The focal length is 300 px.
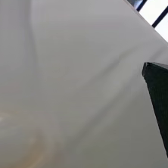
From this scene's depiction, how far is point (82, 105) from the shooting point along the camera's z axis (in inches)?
10.24

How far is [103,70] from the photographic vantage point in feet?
1.03

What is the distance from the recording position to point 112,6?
46.7cm

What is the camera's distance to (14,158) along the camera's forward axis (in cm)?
19.9

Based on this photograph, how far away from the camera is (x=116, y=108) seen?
0.27 metres

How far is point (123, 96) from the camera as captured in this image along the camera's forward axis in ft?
0.92

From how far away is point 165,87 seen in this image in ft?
0.33

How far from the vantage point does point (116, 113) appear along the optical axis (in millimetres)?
260

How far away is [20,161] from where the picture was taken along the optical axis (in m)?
0.20
